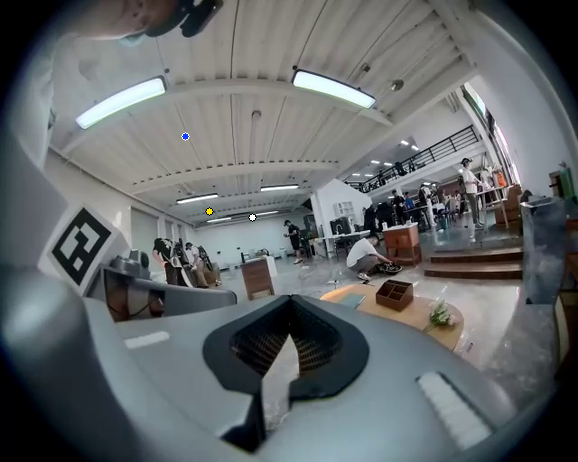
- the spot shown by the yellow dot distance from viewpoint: 4.64 m
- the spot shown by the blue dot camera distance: 1.59 m
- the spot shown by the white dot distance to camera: 5.12 m
